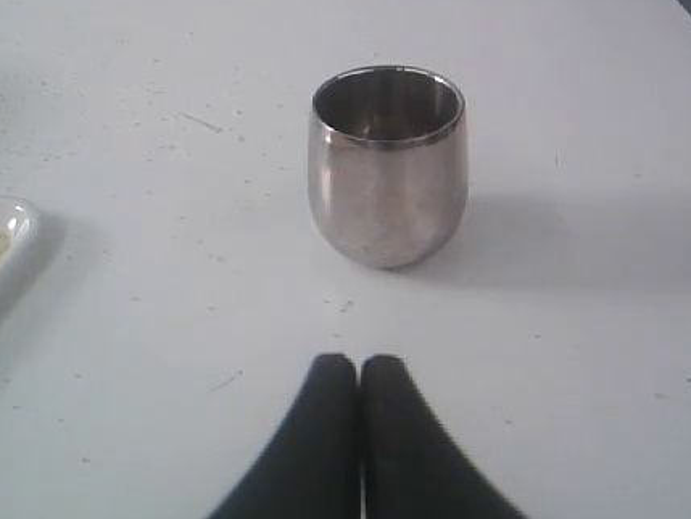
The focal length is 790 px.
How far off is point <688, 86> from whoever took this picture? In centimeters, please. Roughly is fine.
47 centimeters
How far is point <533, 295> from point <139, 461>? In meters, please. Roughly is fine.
0.17 meters
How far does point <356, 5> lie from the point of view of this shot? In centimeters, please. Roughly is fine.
59 centimeters
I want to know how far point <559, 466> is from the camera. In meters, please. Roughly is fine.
0.28 meters
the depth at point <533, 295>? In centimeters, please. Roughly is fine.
34 centimeters
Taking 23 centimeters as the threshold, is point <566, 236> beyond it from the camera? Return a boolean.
True
